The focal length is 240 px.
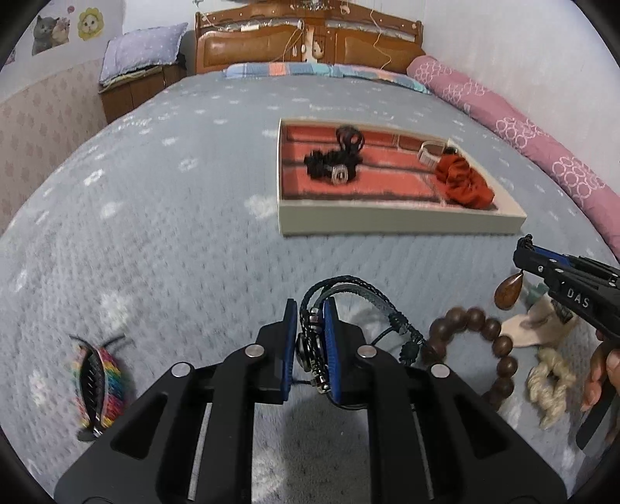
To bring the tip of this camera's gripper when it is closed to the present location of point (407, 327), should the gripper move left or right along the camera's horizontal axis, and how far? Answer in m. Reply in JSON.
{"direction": "right", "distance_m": 0.052}

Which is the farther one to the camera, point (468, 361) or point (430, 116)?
point (430, 116)

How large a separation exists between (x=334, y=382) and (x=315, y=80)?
4.082ft

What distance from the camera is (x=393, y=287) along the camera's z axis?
18.3cm

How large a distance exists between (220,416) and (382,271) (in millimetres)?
170

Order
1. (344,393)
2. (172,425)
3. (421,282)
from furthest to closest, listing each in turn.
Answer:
(421,282) > (344,393) > (172,425)

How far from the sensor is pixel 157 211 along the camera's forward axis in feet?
0.73

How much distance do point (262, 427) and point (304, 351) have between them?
0.06m

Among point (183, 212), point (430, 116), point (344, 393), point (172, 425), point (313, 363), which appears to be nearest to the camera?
point (172, 425)

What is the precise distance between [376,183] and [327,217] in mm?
120

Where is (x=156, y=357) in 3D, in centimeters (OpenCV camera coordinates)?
(-10.3, 7.5, 12.5)

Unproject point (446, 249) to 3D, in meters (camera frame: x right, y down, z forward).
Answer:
(0.139, 0.002, 0.216)

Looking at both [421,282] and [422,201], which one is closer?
[421,282]

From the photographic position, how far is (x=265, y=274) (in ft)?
0.60

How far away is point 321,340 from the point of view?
0.10m

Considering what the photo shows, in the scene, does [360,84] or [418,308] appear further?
[360,84]

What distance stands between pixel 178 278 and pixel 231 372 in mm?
135

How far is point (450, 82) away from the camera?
102.0 cm

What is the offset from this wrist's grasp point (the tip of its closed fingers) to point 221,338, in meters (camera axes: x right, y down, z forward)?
(-0.058, 0.026, 0.013)

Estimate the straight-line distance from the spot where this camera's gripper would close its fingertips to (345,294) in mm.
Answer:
53

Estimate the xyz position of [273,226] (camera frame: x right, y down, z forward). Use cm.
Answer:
(-3.4, -1.9, 22.2)

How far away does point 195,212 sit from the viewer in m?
0.23

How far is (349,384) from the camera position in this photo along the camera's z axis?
0.06 meters

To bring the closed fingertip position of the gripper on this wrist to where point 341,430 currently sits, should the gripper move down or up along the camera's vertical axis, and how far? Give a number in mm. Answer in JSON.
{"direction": "down", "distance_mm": 72}

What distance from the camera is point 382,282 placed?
0.607 feet

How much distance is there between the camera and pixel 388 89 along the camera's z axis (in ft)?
3.31

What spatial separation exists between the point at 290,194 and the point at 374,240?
102mm
